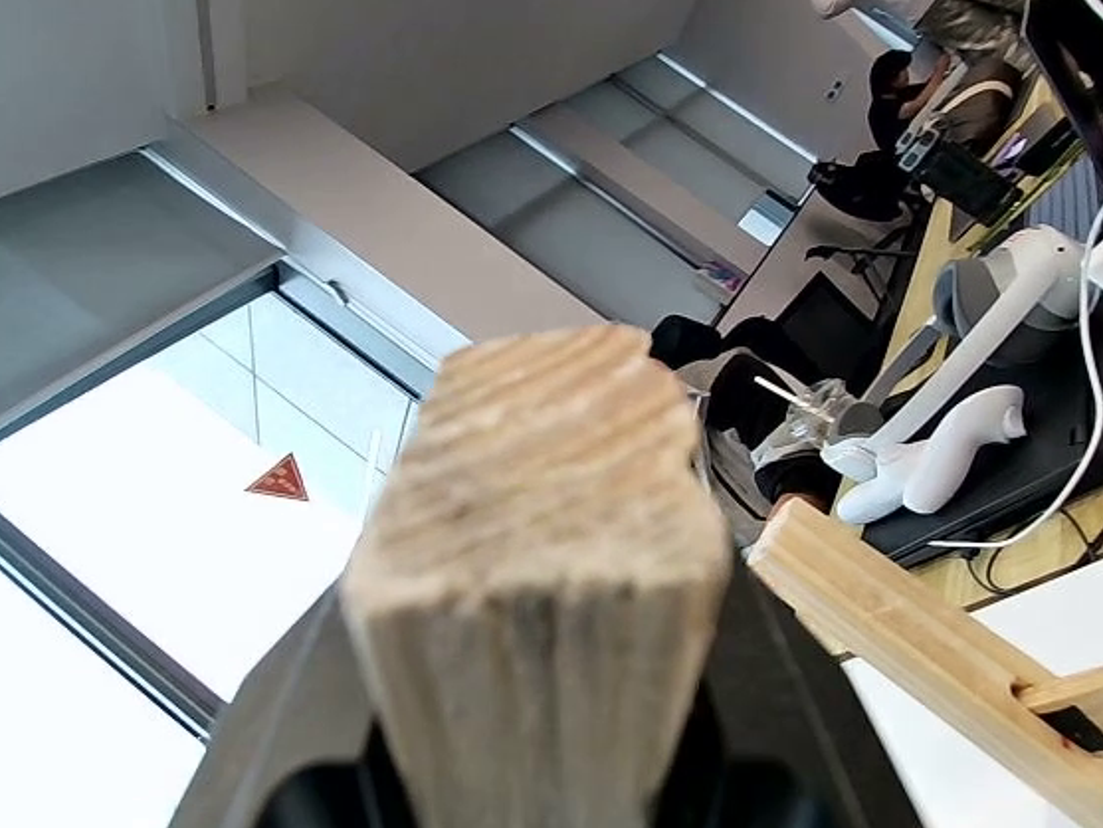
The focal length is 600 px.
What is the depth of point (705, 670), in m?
0.064
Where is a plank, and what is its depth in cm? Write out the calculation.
Location: (533, 583)
Edge pixels: (354, 554), (702, 661)
Size in pixels = √((702 - 354)² + (661 - 554)²) = 364 px
Actual size ≈ 3.7 cm
Distance from the camera = focal length · actual size / size in pixels = 600 · 3.7 / 364 = 6.1 cm
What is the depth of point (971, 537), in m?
0.517
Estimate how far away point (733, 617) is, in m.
0.070
